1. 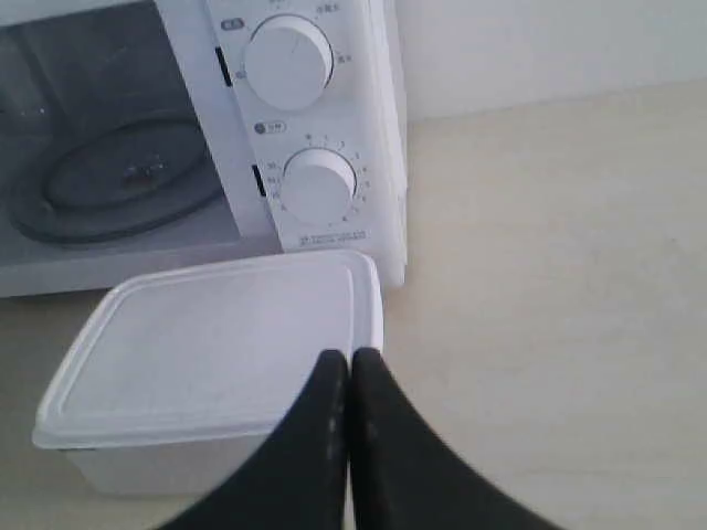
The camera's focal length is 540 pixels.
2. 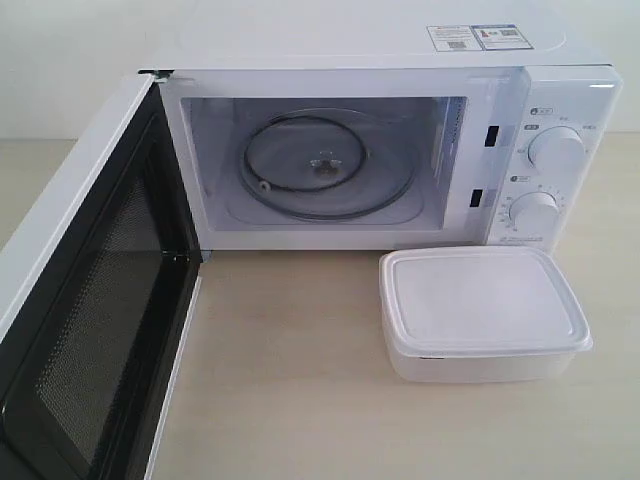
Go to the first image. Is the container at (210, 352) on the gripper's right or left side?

left

